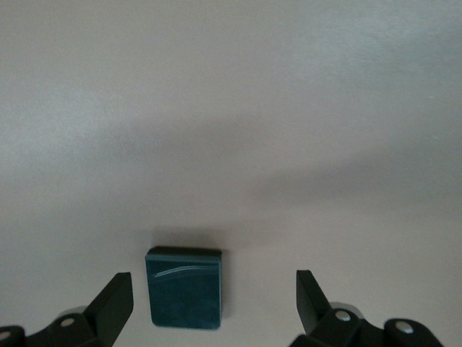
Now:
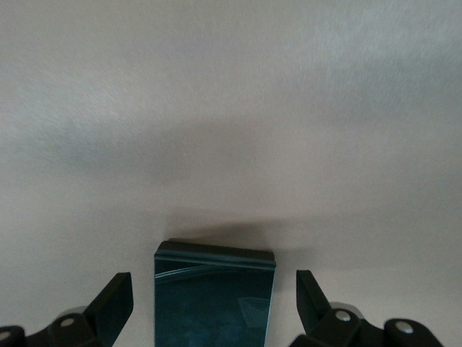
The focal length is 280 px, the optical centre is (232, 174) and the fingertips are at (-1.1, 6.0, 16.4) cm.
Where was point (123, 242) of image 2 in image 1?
[117, 245]
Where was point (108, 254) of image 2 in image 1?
[104, 256]
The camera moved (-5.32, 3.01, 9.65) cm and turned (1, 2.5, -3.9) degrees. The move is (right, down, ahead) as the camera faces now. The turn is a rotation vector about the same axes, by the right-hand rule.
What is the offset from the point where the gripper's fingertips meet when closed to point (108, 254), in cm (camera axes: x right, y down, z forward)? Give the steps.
Same point in image 1: (104, 256)
Lens distortion: too large to triangulate
Depth by eye: about 17.7 cm
Right of the camera = (x - centre x) * depth / focal length = (108 - 232) * 17.7 / 280 = -7.8 cm
Down from the camera = (y - centre y) * depth / focal length = (254 - 174) * 17.7 / 280 = 5.1 cm
From the fingertips = (right, down, depth) - fingertips = (-7.8, 5.1, 17.7) - (-1.1, 6.0, 16.4) = (-6.7, -0.9, 1.3) cm
If I closed now, would that point be between the fingertips? no
